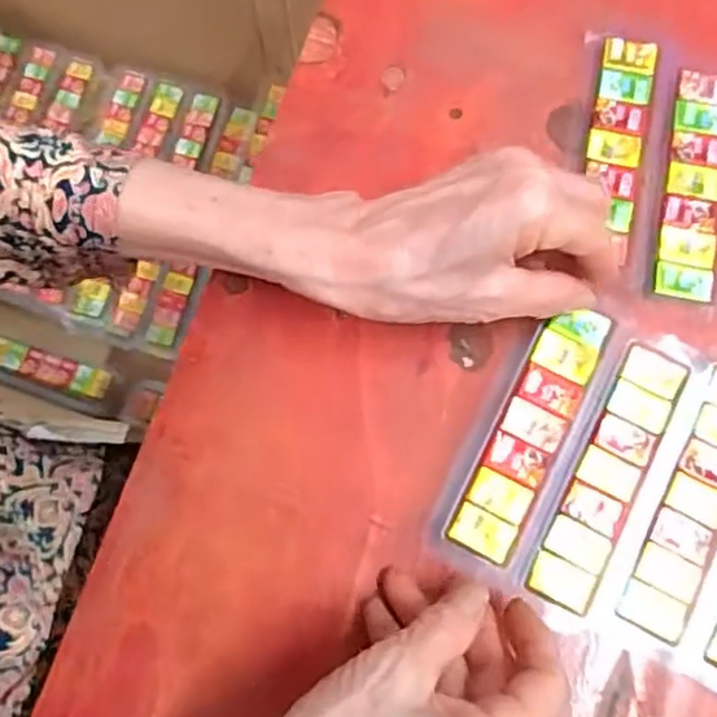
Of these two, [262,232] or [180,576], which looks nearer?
[262,232]

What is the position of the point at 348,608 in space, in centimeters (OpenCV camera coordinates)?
(-0.5, 10.9, 32.0)

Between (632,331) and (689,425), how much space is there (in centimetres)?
4.9

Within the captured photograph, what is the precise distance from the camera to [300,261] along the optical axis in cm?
28.7

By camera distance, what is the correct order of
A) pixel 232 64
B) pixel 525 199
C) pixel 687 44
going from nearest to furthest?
pixel 525 199, pixel 687 44, pixel 232 64

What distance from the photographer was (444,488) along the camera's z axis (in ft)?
1.089

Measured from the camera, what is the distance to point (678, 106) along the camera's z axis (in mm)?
367

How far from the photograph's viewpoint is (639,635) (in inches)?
12.39

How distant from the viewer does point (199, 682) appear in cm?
31.6

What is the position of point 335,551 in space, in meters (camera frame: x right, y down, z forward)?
(-0.011, 0.086, 0.326)

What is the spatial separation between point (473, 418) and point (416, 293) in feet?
0.278

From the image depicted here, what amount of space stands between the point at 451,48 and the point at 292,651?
30.6cm

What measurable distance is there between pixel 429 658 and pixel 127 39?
68.9 cm

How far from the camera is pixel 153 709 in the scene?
1.029ft

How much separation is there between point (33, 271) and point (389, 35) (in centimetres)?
22.0

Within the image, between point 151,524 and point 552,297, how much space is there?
0.661ft

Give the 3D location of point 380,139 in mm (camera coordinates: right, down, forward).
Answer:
(11, -112, 375)

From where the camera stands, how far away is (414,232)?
27.8 centimetres

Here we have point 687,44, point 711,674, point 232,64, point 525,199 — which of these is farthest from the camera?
point 232,64

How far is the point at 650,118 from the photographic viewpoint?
36.5cm

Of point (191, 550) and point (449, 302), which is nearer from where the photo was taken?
point (449, 302)

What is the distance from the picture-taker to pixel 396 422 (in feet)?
1.114

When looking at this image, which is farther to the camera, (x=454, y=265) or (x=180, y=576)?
(x=180, y=576)
